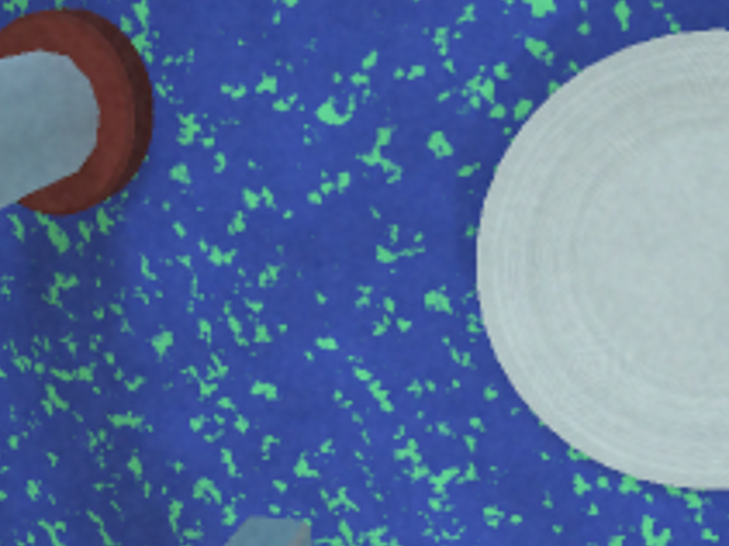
What's the camera depth reading for the plate located at 716,260? A rough figure will do.
roughly 37 centimeters
What's the camera depth reading for the spot at pixel 544,257? A rough figure will do.
roughly 38 centimeters
What's the camera depth reading for the spot at pixel 713,471? A rough figure will do.
roughly 38 centimeters
What's the camera depth reading for the spot at pixel 215,209? A rough figure will do.
roughly 43 centimeters
What's the camera depth reading for the spot at pixel 713,267? A rough figure will do.
roughly 37 centimeters
